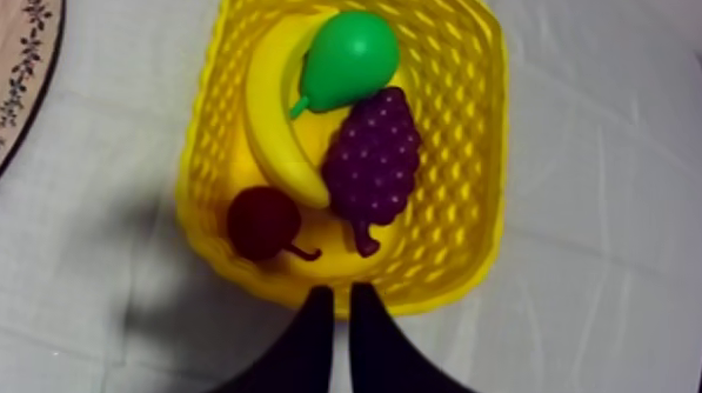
(1) Given 600mm, is pixel (58, 160) nearer the camera than that?
A. Yes
B. No
Solution: A
(2) Please estimate how far the yellow basket at (470, 127) lies from the banana at (265, 107).
A. 135mm
B. 265mm
C. 520mm
D. 69mm
Solution: A
(3) Give me the range from the camera to the banana at (265, 107).
A. 1232mm
B. 284mm
C. 592mm
Solution: B
(4) 510mm — is the yellow basket at (470, 127) closer than that to the camera?
A. No
B. Yes
Solution: B
(5) Compute the depth of pixel (216, 375) in camera coordinates.
A. 283mm
B. 445mm
Solution: A
(6) Let me know the depth of pixel (500, 215).
A. 95mm
B. 154mm
C. 252mm
Solution: C
(7) dist pixel (17, 305) to pixel (500, 215)?
A. 172mm
B. 317mm
Solution: B
